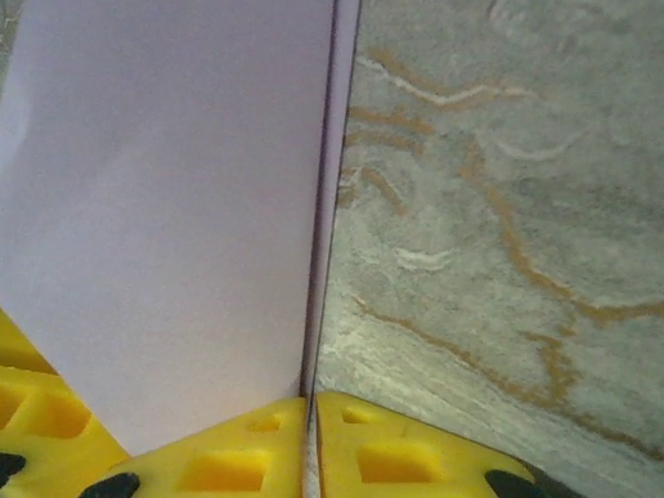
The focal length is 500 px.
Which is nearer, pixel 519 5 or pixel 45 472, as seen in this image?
pixel 519 5

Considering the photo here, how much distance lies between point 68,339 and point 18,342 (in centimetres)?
1.5

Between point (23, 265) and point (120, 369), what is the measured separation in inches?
1.49

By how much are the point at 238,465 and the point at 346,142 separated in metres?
0.05

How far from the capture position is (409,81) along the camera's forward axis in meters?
0.06

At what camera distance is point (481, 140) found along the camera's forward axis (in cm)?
5.8

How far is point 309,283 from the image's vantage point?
0.283 feet

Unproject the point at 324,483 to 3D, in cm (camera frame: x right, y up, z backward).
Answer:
(-0.1, -2.9, -6.3)

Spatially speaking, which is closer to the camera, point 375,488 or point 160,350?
point 375,488

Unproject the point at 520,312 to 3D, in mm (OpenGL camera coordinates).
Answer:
(23, -8, -62)

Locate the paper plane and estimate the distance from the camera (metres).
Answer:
[176, 176], 0.087 metres

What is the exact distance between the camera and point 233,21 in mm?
72

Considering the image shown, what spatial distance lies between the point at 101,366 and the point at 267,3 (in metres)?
0.08

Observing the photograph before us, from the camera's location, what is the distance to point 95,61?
0.09 m

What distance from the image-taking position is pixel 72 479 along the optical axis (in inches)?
3.35

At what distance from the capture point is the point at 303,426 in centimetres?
7.9

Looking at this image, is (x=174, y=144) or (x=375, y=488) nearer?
(x=375, y=488)

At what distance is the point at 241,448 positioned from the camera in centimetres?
7.2
